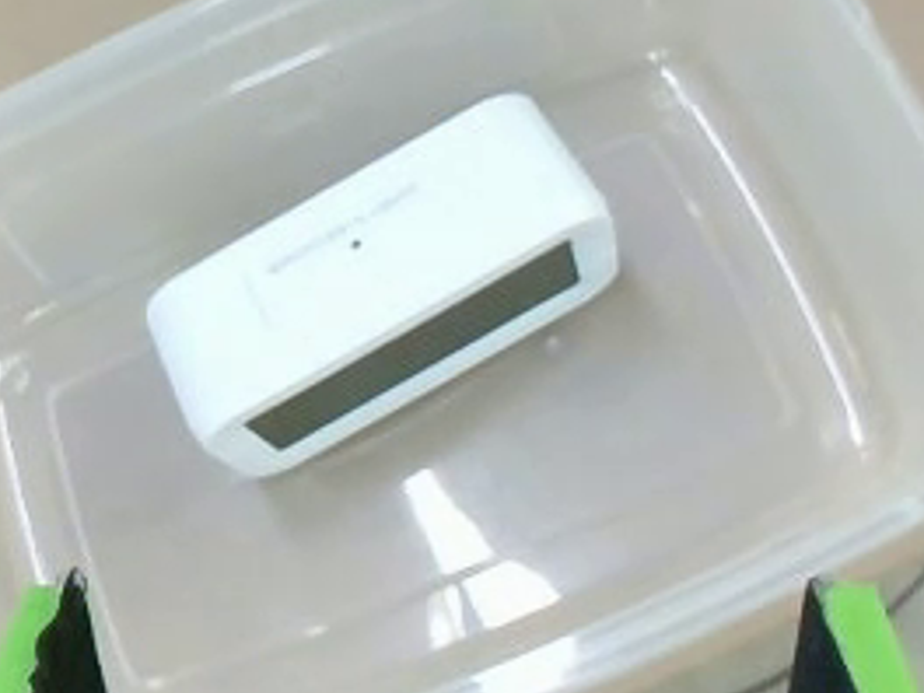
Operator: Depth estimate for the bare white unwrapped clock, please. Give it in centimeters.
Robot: 35.2
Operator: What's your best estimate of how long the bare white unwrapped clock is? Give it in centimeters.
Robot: 13.3
